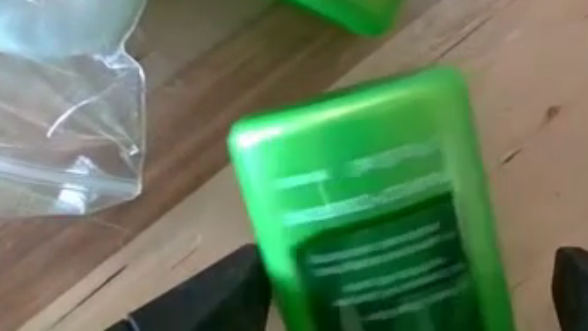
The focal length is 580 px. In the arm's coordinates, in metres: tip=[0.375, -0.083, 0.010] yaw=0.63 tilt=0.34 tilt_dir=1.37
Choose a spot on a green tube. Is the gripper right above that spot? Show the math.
Green tube: pixel (381, 294)
Going straight down, the gripper lands at: (411, 276)
Gap right in the picture ≈ -0.012 m
Gap up in the picture ≈ 0.004 m
Picture right, in the arm's axes = (cos(yaw), sin(yaw)) = (cos(0.63), sin(0.63)) = (0.808, 0.589)
Picture up, in the arm's axes = (-sin(yaw), cos(yaw)) = (-0.589, 0.808)
Move = gap right * picture right + gap up * picture up = -0.012 * (0.808, 0.589) + 0.004 * (-0.589, 0.808) = (-0.012, -0.004) m
Target = tip + move = (0.375, -0.083) + (-0.012, -0.004) = (0.363, -0.087) m
Length of the move = sqrt((-0.012)^2 + (-0.004)^2) = 0.013 m
Lined up (within 0.02 m)? 0.013 < 0.02, so yes
